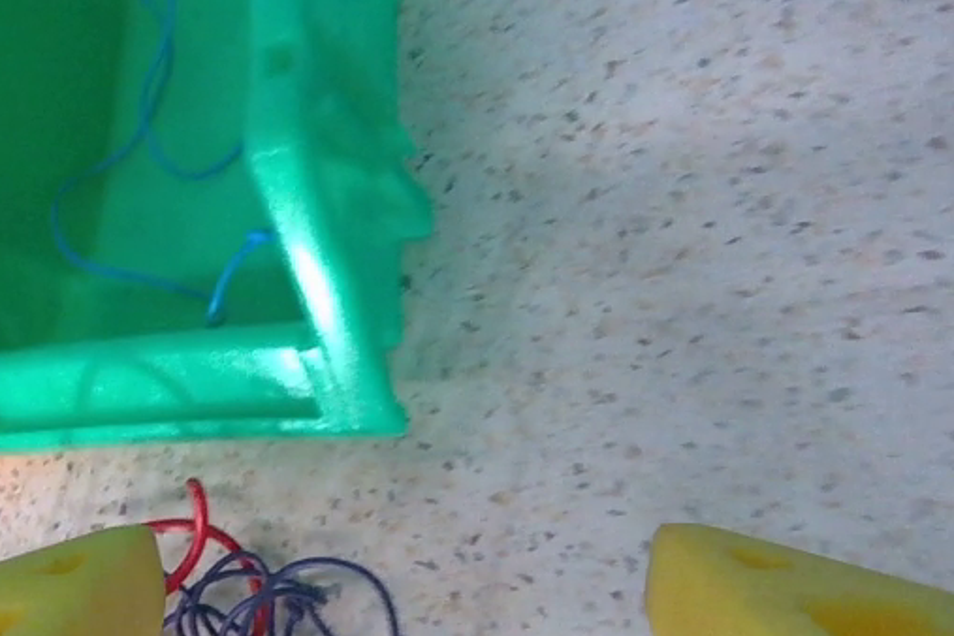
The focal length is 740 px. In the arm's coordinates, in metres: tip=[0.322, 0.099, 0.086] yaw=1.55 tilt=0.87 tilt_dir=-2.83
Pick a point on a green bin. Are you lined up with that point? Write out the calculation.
Green bin: at (333, 207)
Spot straight below the gripper: (527, 560)
Gap right in the picture ~ -0.017 m
Gap up in the picture ~ 0.059 m
Picture right, in the arm's axes = (cos(yaw), sin(yaw)) = (cos(1.55), sin(1.55)) = (0.021, 1.000)
Picture up, in the arm's axes = (-sin(yaw), cos(yaw)) = (-1.000, 0.021)
Move = gap right * picture right + gap up * picture up = -0.017 * (0.021, 1.000) + 0.059 * (-1.000, 0.021) = (-0.059, -0.016) m
Target = tip + move = (0.322, 0.099) + (-0.059, -0.016) = (0.263, 0.083) m
Length of the move = sqrt((-0.059)**2 + (-0.016)**2) = 0.061 m
Lined up (within 0.02 m)? 0.061 >= 0.02, so no
